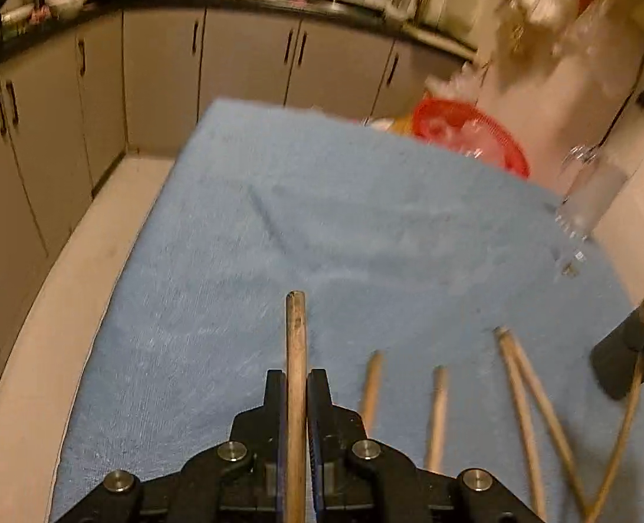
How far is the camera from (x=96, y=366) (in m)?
0.195

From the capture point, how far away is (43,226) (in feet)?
2.954

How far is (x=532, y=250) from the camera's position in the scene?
434mm

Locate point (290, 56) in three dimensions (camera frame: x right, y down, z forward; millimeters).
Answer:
(-105, -804, 1248)

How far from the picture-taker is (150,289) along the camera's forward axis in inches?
9.73

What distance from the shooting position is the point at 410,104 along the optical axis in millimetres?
1394

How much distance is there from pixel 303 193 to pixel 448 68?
1.262 metres

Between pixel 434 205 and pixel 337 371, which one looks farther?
pixel 434 205

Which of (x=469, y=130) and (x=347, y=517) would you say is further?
(x=469, y=130)

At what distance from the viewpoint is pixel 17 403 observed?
2.189ft

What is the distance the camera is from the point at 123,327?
0.220m

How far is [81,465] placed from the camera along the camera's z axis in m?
0.150

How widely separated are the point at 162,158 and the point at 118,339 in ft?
5.140

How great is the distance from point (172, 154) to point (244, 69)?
21.44 inches

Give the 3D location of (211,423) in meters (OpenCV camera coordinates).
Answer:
(-0.066, 0.098, 0.195)

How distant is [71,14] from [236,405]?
127.8 centimetres

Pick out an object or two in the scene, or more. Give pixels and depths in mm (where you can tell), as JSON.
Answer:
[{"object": "clear glass jug", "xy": [586, 201]}, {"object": "blue towel", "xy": [321, 237], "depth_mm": 333}, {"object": "wooden chopstick", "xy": [294, 355], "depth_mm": 126}, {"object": "red basin", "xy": [474, 131], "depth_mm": 754}]

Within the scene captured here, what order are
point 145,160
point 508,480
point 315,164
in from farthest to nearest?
point 145,160, point 315,164, point 508,480
